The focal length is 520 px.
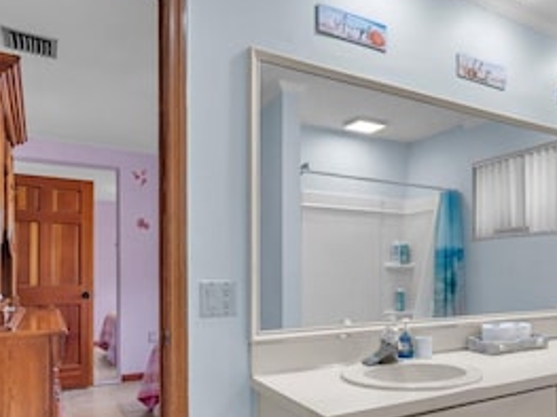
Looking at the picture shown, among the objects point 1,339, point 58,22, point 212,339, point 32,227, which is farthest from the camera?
point 32,227

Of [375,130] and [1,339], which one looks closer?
[375,130]

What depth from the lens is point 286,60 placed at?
6.29ft

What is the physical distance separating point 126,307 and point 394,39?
4.93 meters

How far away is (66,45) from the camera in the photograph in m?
3.51

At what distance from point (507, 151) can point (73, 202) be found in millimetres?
4671

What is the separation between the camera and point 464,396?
137 centimetres

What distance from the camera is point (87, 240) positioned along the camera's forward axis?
19.5 feet

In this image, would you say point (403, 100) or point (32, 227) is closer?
point (403, 100)

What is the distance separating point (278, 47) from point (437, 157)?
82 centimetres

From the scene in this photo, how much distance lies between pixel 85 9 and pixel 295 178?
5.42ft

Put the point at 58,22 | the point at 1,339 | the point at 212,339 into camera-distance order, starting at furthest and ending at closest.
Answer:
1. the point at 58,22
2. the point at 1,339
3. the point at 212,339

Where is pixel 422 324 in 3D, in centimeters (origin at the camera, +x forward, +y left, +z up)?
(209, -63, -50)

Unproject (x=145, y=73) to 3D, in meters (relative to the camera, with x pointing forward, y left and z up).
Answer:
(3.86, 0.78, 0.84)

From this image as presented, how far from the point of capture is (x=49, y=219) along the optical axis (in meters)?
5.80

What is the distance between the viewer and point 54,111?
15.9 ft

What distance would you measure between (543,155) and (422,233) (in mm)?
855

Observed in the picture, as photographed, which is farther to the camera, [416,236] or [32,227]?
[32,227]

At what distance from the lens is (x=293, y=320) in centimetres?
188

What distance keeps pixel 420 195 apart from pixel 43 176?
4.52 metres

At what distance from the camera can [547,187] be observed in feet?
8.15

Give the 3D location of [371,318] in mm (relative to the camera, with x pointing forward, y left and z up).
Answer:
(2030, -390, -449)

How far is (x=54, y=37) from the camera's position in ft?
11.2
